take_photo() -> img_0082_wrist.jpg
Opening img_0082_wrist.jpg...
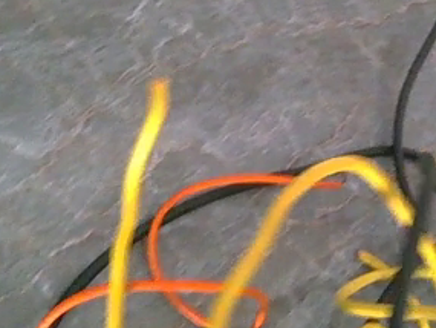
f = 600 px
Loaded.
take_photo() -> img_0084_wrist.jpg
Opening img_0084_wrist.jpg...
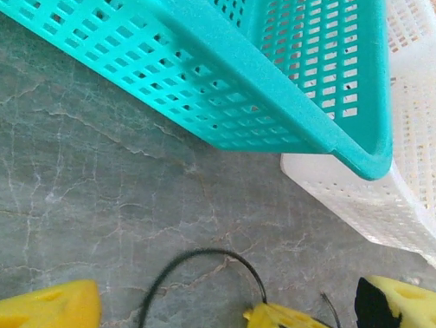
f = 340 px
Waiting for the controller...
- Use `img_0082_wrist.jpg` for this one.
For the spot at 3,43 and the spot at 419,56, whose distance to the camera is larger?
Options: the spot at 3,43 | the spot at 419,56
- the spot at 419,56
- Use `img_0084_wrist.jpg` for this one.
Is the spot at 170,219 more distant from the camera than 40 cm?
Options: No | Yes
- No
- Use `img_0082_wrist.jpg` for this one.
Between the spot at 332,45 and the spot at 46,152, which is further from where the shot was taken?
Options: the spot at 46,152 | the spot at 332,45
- the spot at 332,45
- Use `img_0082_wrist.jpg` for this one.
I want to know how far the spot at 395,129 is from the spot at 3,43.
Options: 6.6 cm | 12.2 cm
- 12.2 cm
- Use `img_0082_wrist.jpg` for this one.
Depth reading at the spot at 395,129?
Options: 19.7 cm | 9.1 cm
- 19.7 cm
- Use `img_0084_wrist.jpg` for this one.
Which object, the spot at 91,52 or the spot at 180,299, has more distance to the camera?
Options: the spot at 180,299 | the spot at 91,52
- the spot at 180,299
